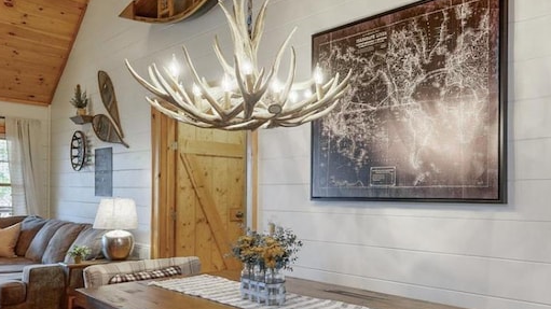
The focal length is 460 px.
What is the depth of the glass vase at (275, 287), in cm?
199.0
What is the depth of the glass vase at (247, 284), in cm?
208.2
